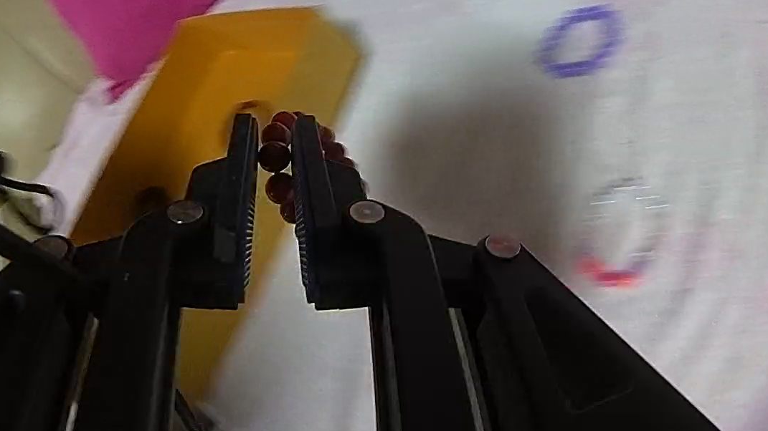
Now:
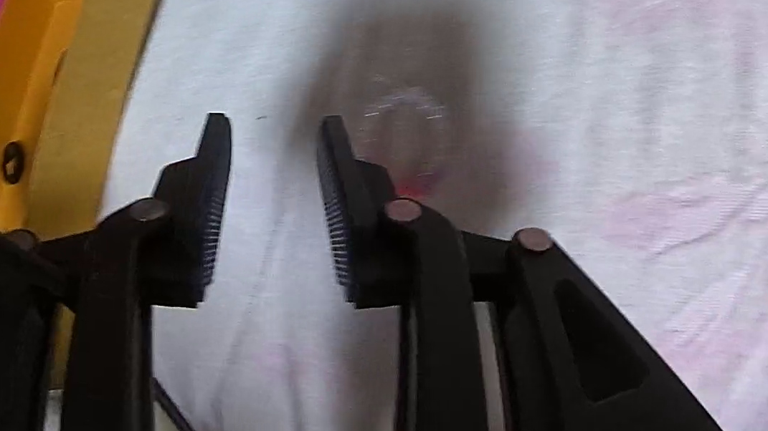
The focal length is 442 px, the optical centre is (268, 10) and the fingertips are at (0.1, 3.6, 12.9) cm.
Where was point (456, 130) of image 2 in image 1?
[664, 223]
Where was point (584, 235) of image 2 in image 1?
[755, 311]
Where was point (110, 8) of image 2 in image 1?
[317, 70]
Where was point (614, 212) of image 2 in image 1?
out of view
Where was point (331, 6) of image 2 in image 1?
[551, 98]
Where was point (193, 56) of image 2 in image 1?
[398, 131]
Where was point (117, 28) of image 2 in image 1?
[319, 90]
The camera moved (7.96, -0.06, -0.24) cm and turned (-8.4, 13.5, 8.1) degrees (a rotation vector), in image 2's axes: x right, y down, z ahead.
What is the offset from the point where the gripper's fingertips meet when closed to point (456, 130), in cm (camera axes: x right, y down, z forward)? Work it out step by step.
Match in image 1: (664, 223)
Lens distortion: too large to triangulate
Depth ≈ 18.3 cm
Right of the camera ≈ 8.5 cm
Down from the camera ≈ 5.5 cm
From the fingertips = (right, down, depth) - fingertips = (8.5, 5.5, 18.3) - (0.1, 3.6, 12.9) = (8.4, 1.9, 5.4) cm
Between the fingers? no
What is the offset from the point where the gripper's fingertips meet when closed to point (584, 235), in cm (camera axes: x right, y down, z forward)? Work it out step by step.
Match in image 1: (755, 311)
Lens distortion: too large to triangulate
Depth ≈ 12.7 cm
Right of the camera ≈ 12.7 cm
Down from the camera ≈ 9.1 cm
From the fingertips = (right, down, depth) - fingertips = (12.7, 9.1, 12.7) - (0.1, 3.6, 12.9) = (12.6, 5.5, -0.2) cm
Between the fingers? no
